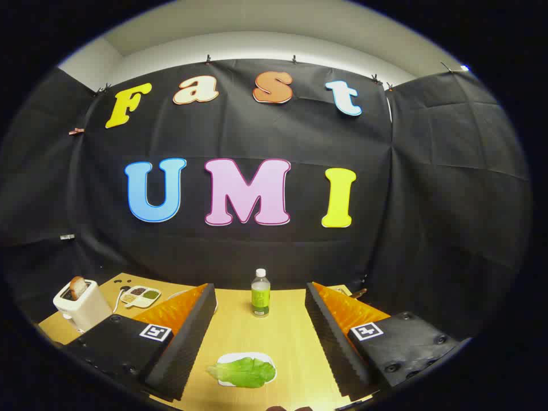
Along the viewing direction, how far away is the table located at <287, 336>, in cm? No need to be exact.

roughly 43 centimetres

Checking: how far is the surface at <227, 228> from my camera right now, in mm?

roughly 765 millimetres

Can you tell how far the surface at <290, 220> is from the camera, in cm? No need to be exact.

roughly 79 centimetres

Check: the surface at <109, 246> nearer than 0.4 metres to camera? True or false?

false

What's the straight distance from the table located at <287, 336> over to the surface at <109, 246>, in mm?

roughly 1053 millimetres

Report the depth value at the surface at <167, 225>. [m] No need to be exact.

roughly 0.74 metres

